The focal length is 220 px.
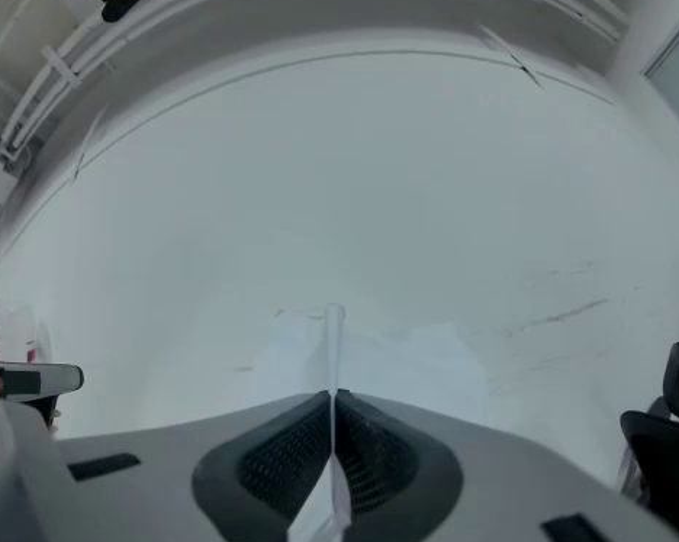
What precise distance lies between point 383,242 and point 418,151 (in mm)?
287

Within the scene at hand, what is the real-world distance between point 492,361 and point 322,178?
1.869ft

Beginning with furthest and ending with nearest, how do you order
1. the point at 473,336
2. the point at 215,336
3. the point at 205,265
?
the point at 205,265, the point at 215,336, the point at 473,336

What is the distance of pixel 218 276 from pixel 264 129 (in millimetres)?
468

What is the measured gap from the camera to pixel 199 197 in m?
0.551

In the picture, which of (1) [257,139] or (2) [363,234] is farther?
(1) [257,139]

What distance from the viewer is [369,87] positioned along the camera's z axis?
613 mm

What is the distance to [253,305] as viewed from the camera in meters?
0.456

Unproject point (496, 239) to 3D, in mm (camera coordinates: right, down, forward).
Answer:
(366, -76, 445)

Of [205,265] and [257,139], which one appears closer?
[205,265]

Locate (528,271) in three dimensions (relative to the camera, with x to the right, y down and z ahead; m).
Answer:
(0.442, -0.003, 0.418)

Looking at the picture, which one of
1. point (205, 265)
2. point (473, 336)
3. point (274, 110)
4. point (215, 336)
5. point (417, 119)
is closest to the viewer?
point (473, 336)

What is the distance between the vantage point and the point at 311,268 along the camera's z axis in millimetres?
466

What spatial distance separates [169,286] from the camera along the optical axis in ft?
1.605

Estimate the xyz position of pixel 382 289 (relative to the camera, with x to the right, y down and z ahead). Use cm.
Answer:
(8.8, 3.7, 44.1)

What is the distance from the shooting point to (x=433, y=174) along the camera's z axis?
50.3 centimetres

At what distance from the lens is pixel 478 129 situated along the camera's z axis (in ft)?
1.758

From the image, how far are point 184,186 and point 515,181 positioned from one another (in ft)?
3.138

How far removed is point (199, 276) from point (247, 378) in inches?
10.84

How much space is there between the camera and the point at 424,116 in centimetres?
56.0

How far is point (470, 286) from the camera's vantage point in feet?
1.394

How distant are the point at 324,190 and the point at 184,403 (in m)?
0.620

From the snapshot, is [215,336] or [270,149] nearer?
[215,336]
